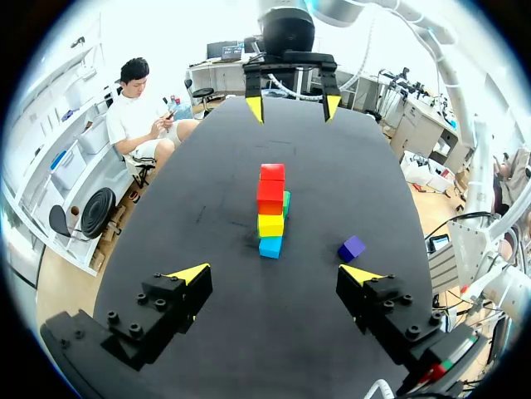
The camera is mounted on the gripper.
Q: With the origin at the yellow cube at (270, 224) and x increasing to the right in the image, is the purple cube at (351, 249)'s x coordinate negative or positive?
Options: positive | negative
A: positive
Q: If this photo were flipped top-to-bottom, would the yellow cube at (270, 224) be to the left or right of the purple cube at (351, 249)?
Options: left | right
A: left
